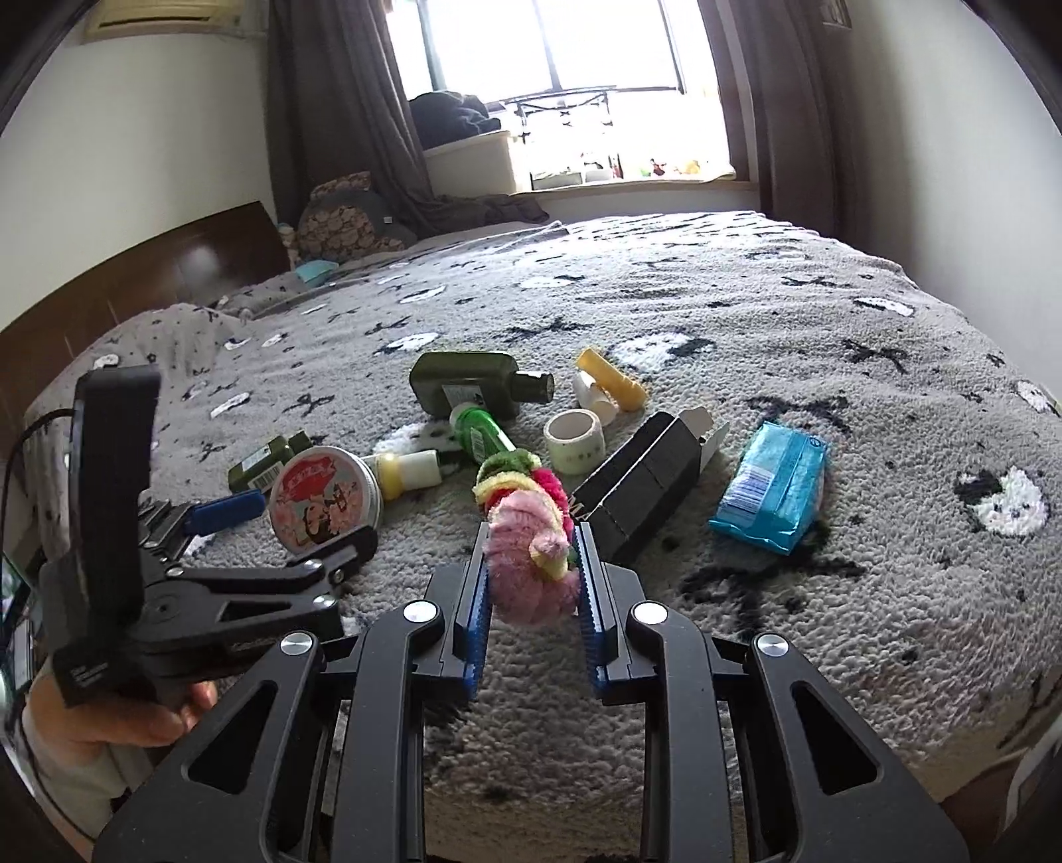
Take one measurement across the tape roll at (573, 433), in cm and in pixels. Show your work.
Real size ≈ 3.2 cm
Opposite edges: (547, 447), (603, 436)
Size in the image = √((603 − 547)² + (447 − 436)²) = 57 px
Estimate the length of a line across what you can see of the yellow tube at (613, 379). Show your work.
Real size ≈ 5.7 cm
Opposite edges: (582, 350), (641, 406)
Size in the image = √((641 − 582)² + (406 − 350)²) = 81 px
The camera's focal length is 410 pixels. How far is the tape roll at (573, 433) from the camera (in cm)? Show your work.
Depth = focal length × real size / size in the image = 410 × 3.2 / 57 = 23.0 cm
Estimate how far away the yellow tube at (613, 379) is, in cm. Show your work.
Depth = focal length × real size / size in the image = 410 × 5.7 / 81 = 28.9 cm
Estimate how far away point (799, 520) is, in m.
0.151
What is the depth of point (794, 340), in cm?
31.6
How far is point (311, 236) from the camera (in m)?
1.473
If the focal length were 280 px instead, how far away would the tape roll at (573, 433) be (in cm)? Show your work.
Depth = focal length × real size / size in the image = 280 × 3.2 / 57 = 15.7 cm
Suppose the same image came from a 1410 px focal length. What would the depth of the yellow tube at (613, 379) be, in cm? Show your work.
Depth = focal length × real size / size in the image = 1410 × 5.7 / 81 = 99.2 cm
